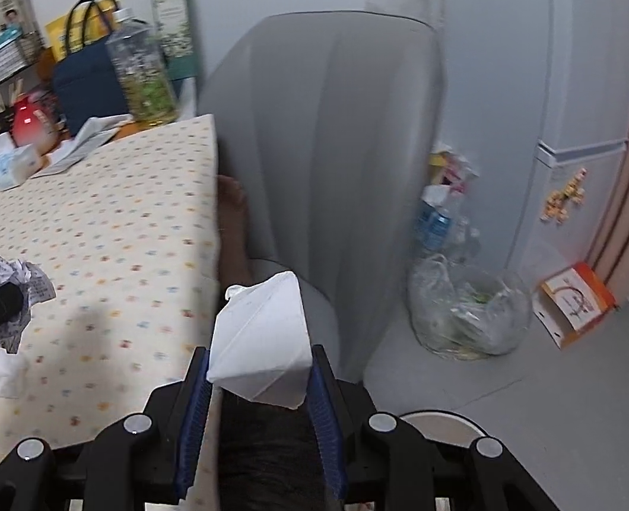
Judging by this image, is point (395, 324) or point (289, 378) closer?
point (289, 378)

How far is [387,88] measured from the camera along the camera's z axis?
387 mm

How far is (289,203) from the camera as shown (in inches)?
24.99

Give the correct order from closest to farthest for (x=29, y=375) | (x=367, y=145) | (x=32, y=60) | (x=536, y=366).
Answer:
(x=29, y=375) < (x=367, y=145) < (x=32, y=60) < (x=536, y=366)

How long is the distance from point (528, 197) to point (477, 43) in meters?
0.420

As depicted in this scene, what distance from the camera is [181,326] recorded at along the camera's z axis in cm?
26.4

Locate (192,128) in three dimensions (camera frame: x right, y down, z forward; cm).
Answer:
(-18.9, -20.5, 53.4)

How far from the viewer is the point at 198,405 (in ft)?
0.285

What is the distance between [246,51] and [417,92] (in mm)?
361

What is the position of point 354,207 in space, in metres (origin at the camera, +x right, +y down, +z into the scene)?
(0.055, -0.064, 0.487)

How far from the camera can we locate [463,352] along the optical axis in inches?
38.53

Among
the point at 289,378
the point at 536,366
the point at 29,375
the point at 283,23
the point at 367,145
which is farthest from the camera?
the point at 536,366

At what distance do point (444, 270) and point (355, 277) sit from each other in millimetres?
532

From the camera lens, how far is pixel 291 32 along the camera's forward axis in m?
0.518

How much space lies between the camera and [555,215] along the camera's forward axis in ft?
2.716

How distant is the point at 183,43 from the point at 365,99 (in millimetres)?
634

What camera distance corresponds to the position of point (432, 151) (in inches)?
13.93

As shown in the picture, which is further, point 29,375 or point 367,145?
point 367,145

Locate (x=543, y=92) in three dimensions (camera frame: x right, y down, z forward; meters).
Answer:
(0.538, -0.364, 0.651)

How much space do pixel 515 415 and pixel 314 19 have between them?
3.439 ft

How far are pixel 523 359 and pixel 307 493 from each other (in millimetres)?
916

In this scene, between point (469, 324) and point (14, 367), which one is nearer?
point (14, 367)

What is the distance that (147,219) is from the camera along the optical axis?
1.201 feet
